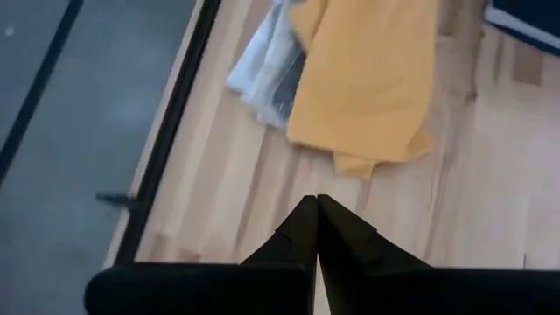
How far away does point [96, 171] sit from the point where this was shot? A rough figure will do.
about 128 cm
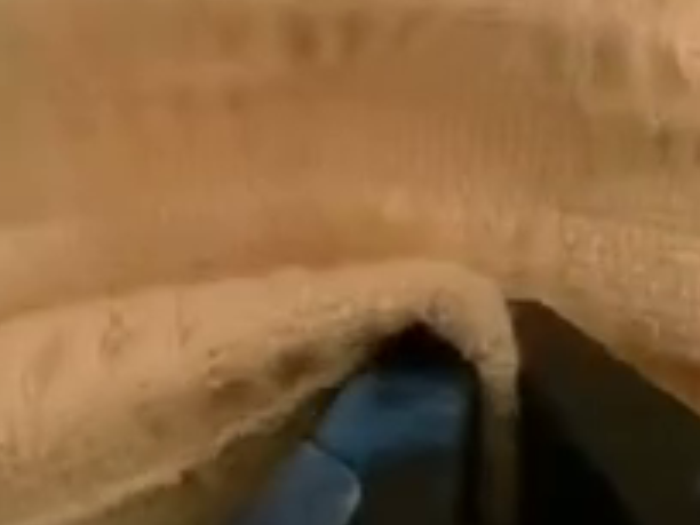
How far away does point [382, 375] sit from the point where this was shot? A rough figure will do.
about 9 cm
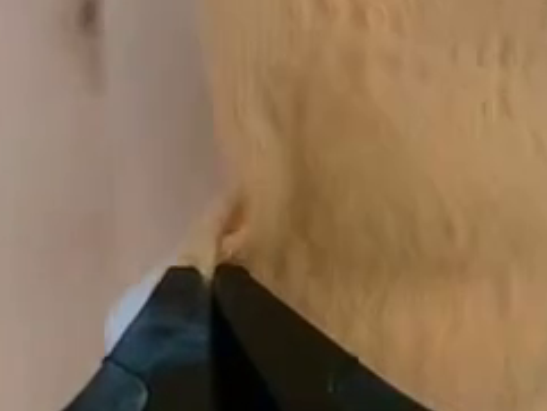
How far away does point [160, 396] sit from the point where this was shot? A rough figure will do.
about 7 cm
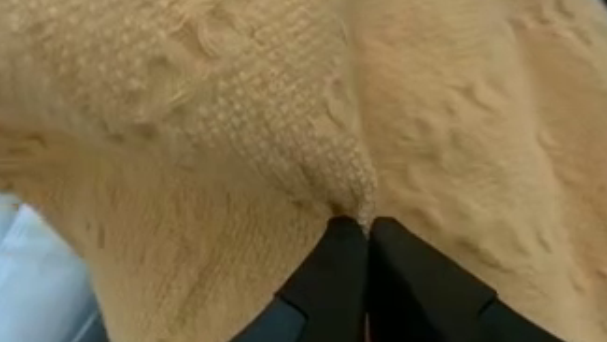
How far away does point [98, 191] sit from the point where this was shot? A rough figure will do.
about 12 cm
